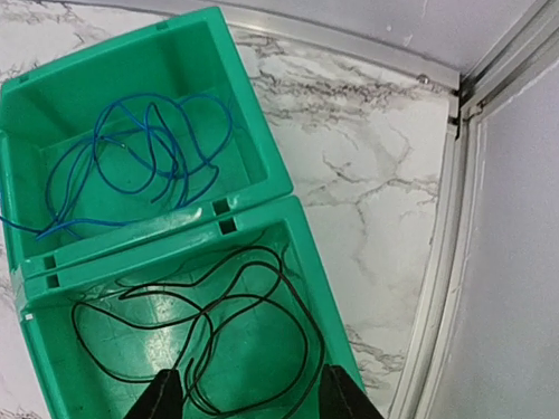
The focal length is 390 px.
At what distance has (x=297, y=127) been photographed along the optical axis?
0.893ft

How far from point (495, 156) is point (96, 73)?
0.316m

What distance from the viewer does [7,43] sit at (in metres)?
0.271

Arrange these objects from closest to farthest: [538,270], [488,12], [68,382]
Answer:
[68,382]
[538,270]
[488,12]

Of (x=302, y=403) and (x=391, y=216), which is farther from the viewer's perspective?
(x=391, y=216)

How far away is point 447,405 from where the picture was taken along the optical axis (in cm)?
26.7

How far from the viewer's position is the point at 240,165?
0.257 metres

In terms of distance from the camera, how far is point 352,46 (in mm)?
309

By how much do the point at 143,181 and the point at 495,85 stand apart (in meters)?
0.293

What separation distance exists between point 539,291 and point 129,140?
0.971 ft

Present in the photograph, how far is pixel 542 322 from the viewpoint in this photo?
0.194m

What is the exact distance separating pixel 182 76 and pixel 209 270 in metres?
0.128

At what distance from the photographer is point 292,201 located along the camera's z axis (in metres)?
0.177

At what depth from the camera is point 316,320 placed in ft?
0.561

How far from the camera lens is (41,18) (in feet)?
0.914

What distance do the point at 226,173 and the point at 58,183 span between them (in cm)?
12.4

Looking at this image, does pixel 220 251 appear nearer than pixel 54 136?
Yes

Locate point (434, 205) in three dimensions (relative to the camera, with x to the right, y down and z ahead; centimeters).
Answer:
(11.4, -0.2, 26.8)

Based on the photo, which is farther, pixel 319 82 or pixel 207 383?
pixel 319 82

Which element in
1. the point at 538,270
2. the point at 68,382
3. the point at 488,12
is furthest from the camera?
the point at 488,12

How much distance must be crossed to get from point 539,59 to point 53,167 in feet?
1.229

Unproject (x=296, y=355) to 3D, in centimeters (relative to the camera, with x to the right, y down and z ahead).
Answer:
(1.2, 9.3, 23.4)

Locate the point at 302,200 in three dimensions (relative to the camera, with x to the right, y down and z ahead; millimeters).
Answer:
(15, -6, 261)
